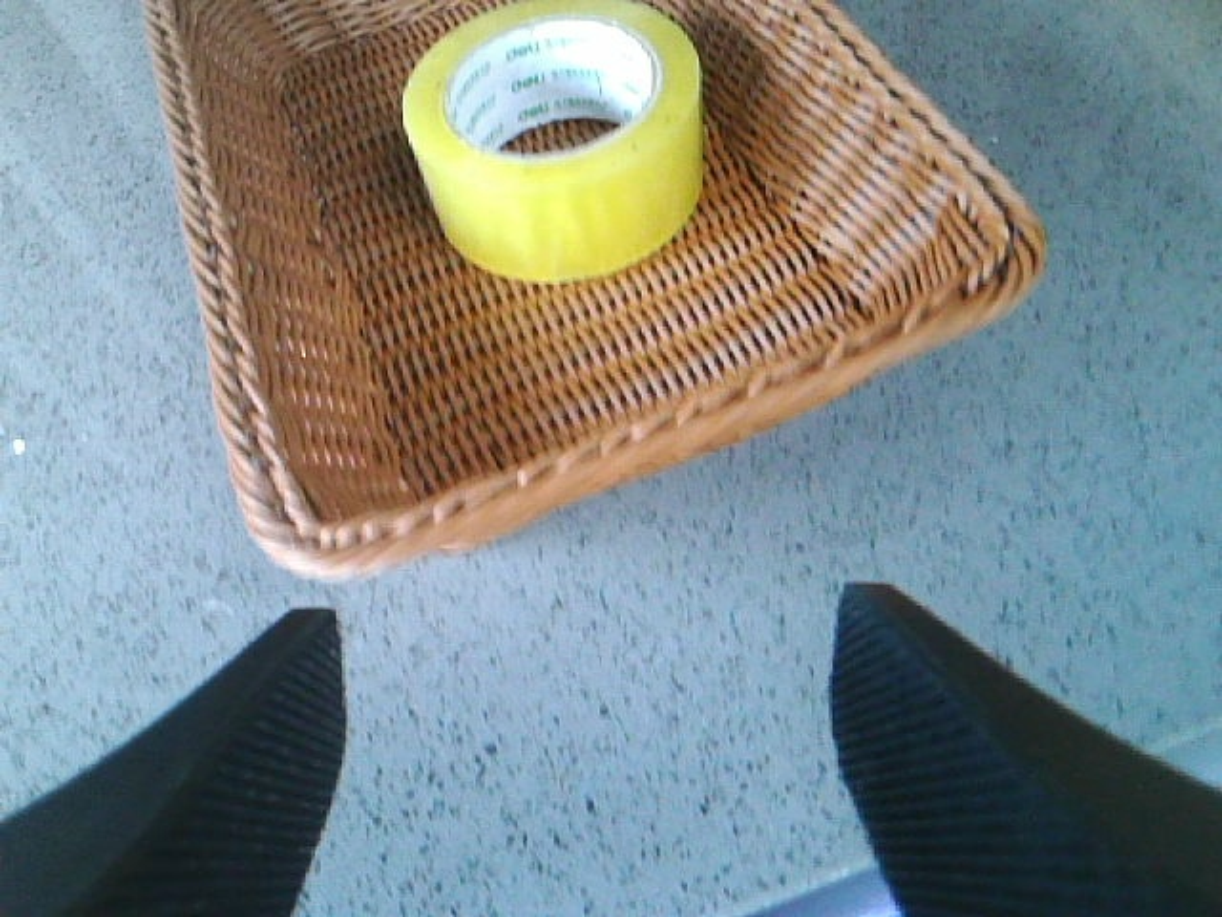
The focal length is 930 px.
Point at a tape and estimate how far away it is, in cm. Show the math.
Pixel: (569, 214)
Edge pixels: (409, 140), (701, 140)
Size in the image = 701 − 409 = 292 px
Real size ≈ 10.6 cm
Depth = focal length × real size ÷ size in the image = 930 × 10.6 ÷ 292 = 33.8 cm
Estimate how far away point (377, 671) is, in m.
0.296
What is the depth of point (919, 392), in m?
0.325
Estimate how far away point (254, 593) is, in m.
0.316
